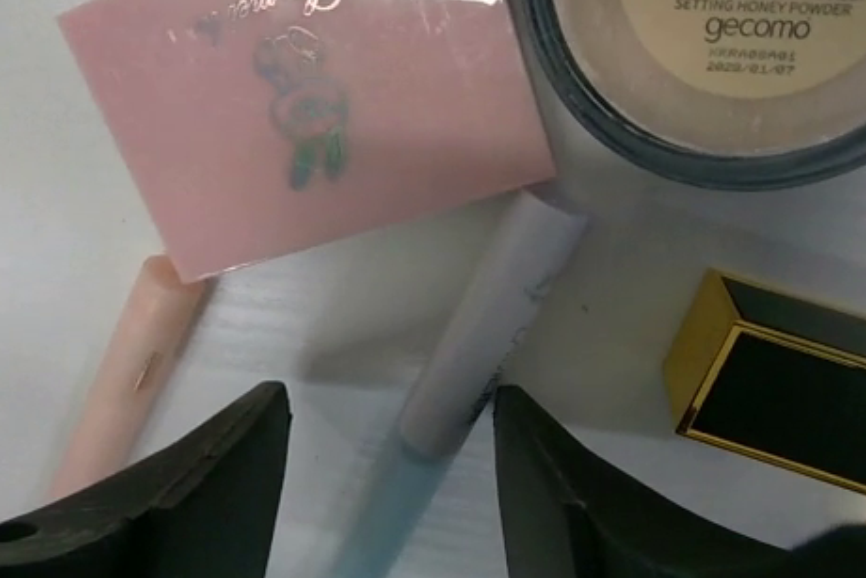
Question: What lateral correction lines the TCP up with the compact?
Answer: 1.9 inches right.

